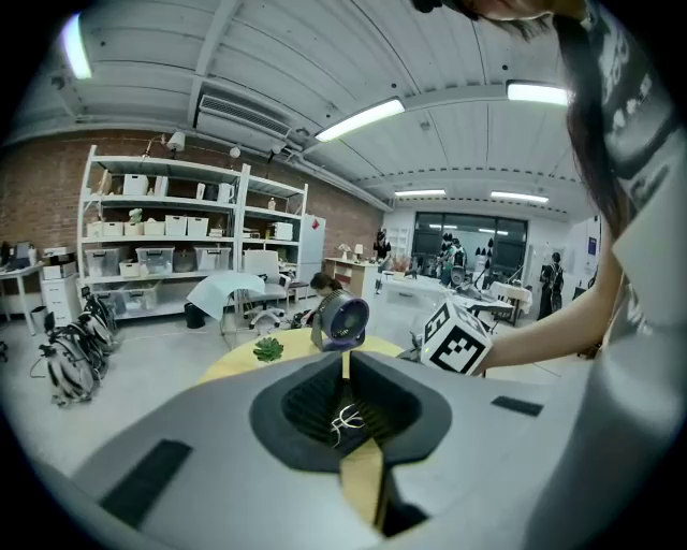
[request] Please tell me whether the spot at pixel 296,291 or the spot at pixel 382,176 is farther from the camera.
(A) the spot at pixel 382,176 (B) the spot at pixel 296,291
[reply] (A)
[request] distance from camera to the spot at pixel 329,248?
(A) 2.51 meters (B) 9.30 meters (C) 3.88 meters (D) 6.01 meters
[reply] (C)
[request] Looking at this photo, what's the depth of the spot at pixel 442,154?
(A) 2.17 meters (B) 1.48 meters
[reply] (A)
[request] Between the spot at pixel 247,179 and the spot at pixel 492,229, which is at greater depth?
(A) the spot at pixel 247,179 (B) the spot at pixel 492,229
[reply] (B)
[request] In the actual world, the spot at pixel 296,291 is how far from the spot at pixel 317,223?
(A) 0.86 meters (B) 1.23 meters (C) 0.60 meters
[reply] (B)
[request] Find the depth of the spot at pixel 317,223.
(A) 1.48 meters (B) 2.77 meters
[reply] (B)
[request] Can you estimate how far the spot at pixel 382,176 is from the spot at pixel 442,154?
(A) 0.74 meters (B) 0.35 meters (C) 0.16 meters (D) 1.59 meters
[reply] (D)
